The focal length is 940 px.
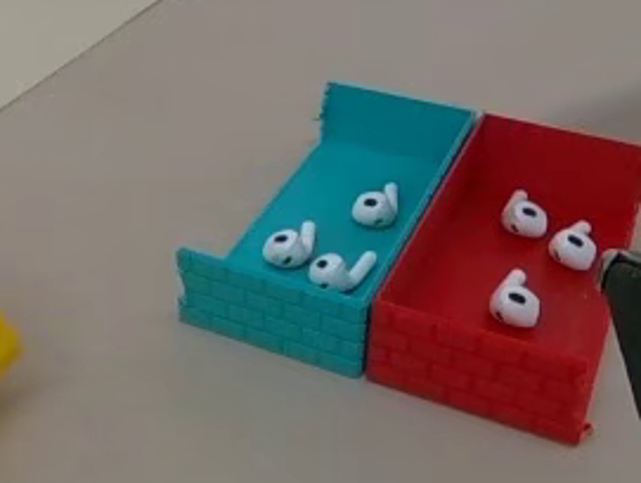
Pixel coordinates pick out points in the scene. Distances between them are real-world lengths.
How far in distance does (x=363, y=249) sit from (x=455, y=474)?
0.374 feet

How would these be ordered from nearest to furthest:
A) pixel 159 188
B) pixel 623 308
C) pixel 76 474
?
pixel 623 308, pixel 76 474, pixel 159 188

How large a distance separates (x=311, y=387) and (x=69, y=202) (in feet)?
0.494

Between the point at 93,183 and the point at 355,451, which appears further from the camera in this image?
the point at 93,183

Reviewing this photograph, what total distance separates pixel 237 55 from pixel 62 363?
0.841 ft

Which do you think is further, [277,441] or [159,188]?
[159,188]

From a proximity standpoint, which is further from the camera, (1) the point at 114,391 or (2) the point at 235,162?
(2) the point at 235,162

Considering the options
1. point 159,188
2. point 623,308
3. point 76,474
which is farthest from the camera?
point 159,188

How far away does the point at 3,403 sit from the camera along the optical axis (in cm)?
30.4

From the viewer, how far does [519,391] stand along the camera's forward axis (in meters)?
0.299

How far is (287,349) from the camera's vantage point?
32.7 centimetres

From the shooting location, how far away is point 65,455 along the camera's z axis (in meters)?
0.288

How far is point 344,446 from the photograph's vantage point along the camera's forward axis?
297mm

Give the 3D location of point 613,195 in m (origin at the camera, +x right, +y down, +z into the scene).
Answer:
(0.120, -0.019, 0.401)

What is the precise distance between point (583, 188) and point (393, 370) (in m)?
0.140

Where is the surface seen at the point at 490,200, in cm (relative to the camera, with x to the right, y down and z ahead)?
(7.2, -1.8, 40.9)

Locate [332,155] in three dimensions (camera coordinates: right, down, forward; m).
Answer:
(0.005, -0.040, 0.436)

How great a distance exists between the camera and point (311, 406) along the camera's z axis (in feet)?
1.021

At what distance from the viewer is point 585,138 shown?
399 millimetres

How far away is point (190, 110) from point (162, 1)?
150mm

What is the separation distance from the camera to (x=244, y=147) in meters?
0.441

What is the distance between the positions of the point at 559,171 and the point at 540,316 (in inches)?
3.33

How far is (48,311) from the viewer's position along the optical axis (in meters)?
0.342
